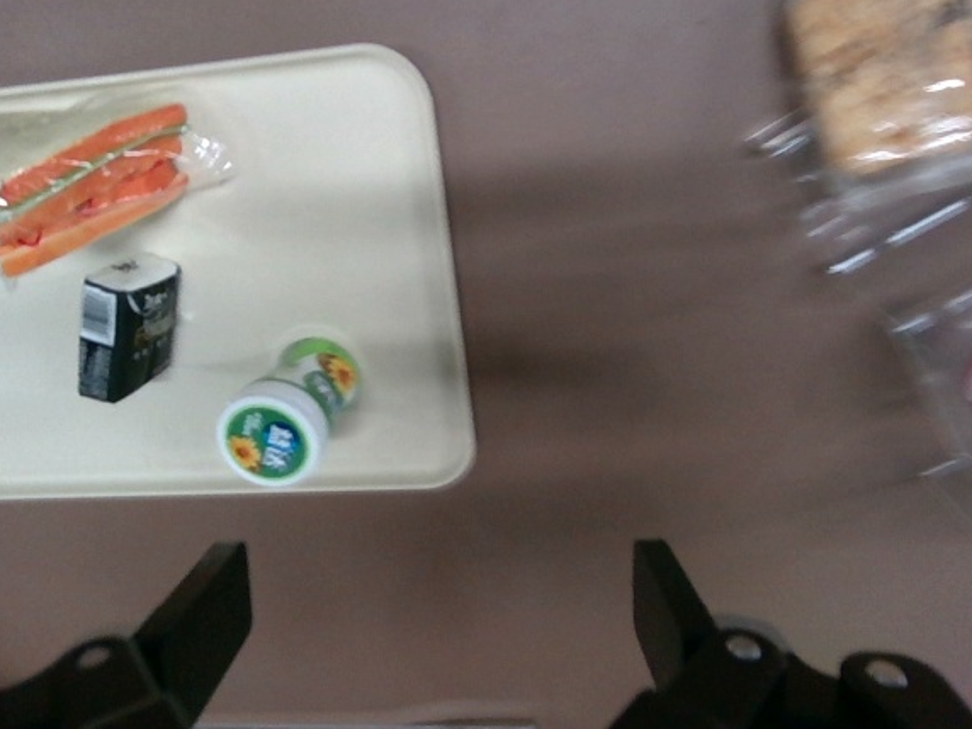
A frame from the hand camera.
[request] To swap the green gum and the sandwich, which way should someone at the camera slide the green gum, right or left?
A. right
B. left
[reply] B
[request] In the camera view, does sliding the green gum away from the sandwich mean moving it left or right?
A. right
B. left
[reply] A
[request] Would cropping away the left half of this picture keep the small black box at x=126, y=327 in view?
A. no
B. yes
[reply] A
